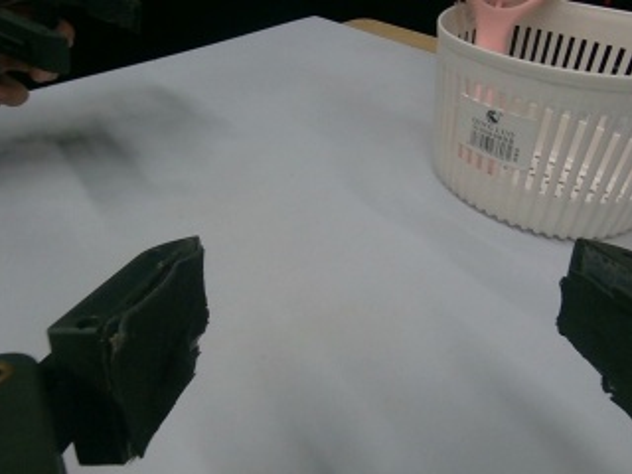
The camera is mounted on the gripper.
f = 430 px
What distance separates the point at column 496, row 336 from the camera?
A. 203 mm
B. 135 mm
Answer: A
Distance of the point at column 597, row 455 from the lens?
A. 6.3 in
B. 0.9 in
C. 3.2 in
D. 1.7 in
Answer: A
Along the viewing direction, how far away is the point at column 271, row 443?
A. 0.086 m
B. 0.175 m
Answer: B
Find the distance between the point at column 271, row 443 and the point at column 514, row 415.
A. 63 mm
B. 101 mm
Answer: B
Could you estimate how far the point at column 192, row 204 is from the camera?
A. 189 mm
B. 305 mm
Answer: B
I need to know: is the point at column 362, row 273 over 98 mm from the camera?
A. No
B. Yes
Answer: B
